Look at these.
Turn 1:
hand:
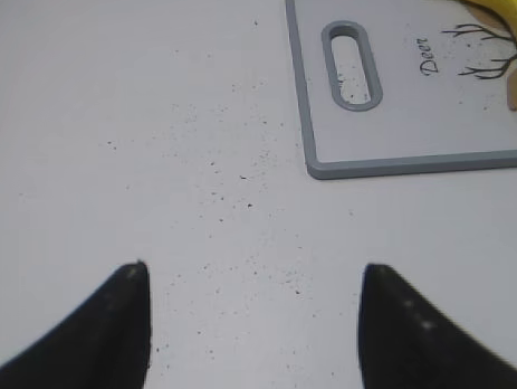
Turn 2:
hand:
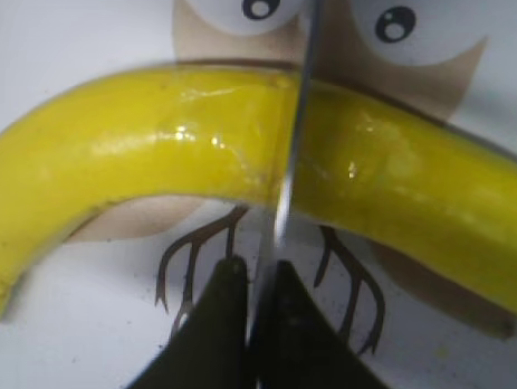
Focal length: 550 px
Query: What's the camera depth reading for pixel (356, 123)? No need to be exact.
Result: Looks like 12 centimetres.
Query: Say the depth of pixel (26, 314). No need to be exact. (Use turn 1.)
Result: Approximately 35 centimetres.
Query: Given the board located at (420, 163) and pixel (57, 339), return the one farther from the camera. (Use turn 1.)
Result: I'd go with the board located at (420, 163).
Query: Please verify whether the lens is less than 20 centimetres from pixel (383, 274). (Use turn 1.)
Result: yep
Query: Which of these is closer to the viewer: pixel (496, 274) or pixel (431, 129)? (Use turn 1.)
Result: Pixel (496, 274) is nearer the lens.
